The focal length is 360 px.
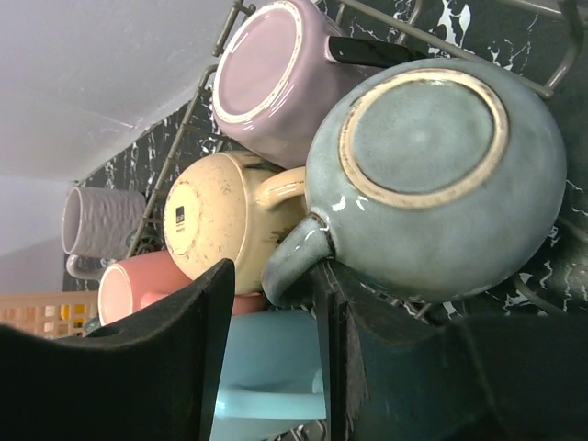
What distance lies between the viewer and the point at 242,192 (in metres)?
0.219

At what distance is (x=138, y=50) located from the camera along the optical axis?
39.4cm

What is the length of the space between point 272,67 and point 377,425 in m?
0.170

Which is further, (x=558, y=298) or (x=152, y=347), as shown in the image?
(x=558, y=298)

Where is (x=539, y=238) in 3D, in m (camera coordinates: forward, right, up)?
(0.127, 0.087, -0.005)

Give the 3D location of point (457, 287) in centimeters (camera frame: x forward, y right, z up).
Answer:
(13.1, 5.9, -2.3)

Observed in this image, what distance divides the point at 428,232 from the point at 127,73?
1.430 ft

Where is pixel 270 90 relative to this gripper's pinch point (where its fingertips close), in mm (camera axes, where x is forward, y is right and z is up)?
(33, -4, 84)

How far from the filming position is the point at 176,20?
0.352m

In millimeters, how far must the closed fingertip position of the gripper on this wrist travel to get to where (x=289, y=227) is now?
84

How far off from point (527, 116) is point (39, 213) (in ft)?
3.123

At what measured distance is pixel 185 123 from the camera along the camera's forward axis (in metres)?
0.261

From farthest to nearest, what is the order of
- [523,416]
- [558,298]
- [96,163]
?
[96,163]
[558,298]
[523,416]

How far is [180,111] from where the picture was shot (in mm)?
470

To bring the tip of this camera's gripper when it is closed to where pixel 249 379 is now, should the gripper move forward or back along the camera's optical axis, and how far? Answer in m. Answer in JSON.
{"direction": "forward", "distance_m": 0.050}

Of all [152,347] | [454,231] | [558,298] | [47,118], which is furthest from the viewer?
[47,118]

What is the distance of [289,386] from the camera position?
208 millimetres

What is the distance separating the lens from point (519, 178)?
0.391 ft

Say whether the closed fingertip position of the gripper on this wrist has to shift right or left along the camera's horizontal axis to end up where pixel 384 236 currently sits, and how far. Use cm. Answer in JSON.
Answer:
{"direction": "right", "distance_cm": 4.1}

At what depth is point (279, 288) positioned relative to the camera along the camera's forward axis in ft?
0.497

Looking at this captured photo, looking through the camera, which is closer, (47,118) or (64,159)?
(47,118)

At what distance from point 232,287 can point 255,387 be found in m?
0.090

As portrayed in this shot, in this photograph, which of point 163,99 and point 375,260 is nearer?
point 375,260

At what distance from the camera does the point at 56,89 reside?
1.532 ft

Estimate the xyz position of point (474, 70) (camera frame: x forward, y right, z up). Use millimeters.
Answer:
(131, 66, 56)

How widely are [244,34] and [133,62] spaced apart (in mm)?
271

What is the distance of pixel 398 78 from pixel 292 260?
0.082 meters
